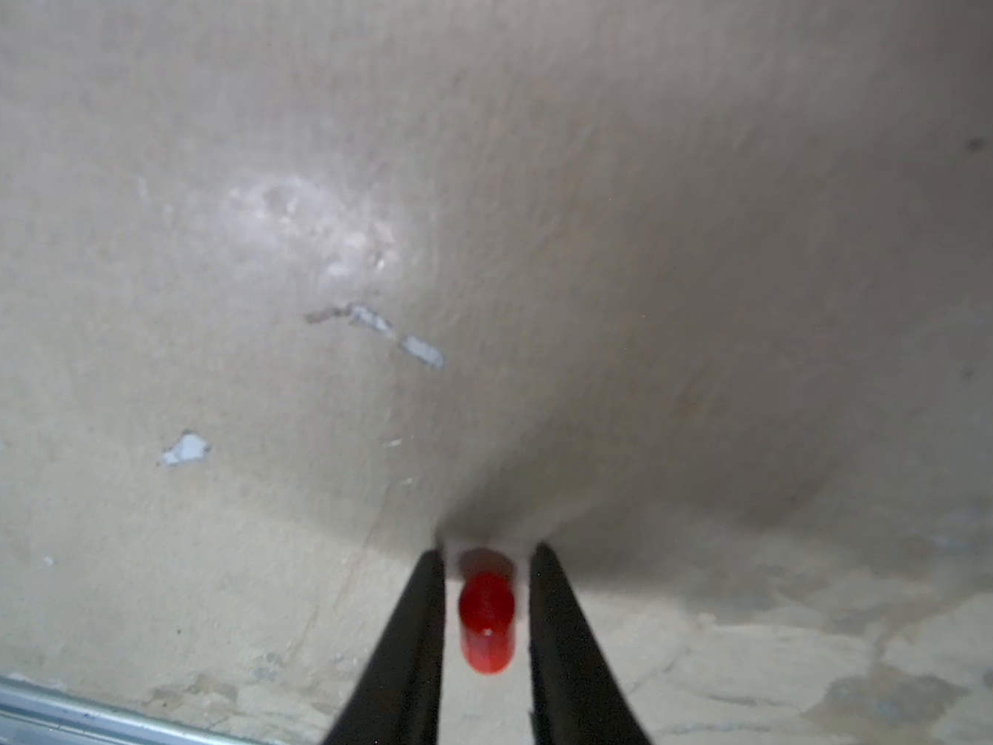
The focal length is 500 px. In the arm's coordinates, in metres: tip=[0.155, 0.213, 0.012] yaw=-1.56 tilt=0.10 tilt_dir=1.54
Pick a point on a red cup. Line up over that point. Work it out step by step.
Red cup: at (484, 603)
Where the gripper would land: (494, 563)
Error right in the picture ~ -0.002 m
Error up in the picture ~ -0.001 m
Picture right, in the arm's axes = (cos(yaw), sin(yaw)) = (cos(-1.56), sin(-1.56)) = (0.011, -1.000)
Picture up, in the arm's axes = (-sin(yaw), cos(yaw)) = (1.000, 0.011)
Move = error right * picture right + error up * picture up = -0.002 * (0.011, -1.000) + (-0.001) * (1.000, 0.011) = (-0.001, 0.002) m
New position = tip + move = (0.155, 0.213) + (-0.001, 0.002) = (0.154, 0.215) m
Distance to move = sqrt((-0.001)**2 + 0.002**2) = 0.002 m
Lined up before moving (within 0.02 m)? 0.002 < 0.02, so yes
